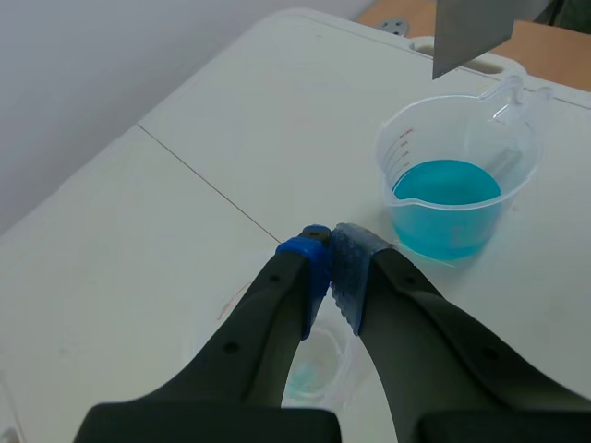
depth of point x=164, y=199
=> roughly 38.0 cm
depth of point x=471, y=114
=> roughly 24.4 cm
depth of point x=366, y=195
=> roughly 31.8 cm
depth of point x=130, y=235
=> roughly 36.7 cm
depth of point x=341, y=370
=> roughly 25.1 cm
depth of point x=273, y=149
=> roughly 37.5 cm
